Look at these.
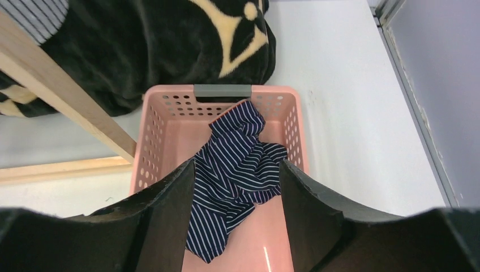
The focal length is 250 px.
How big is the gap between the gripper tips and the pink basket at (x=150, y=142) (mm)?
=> Roughly 216 millimetres.
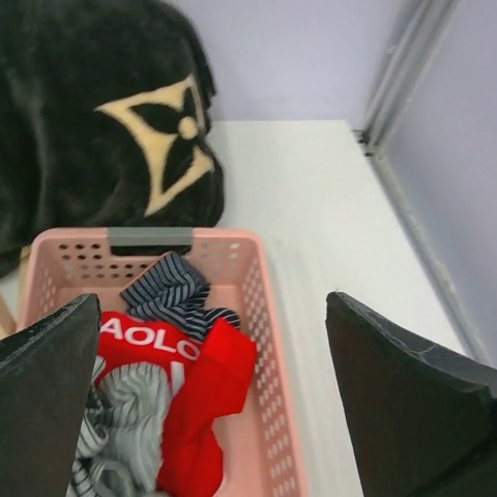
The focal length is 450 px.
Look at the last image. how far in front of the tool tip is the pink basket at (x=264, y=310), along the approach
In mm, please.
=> Roughly 126 millimetres.
